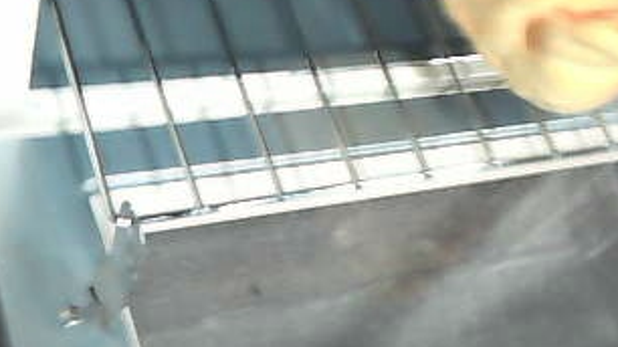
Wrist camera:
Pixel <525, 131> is 42 millimeters above the tabletop.
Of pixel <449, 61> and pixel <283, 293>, pixel <449, 61> is higher.
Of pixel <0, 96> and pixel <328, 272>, pixel <328, 272> is lower.
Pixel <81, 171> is 42 millimeters above the tabletop.
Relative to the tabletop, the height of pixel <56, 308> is 42 millimeters.
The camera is 265 millimeters above the tabletop.
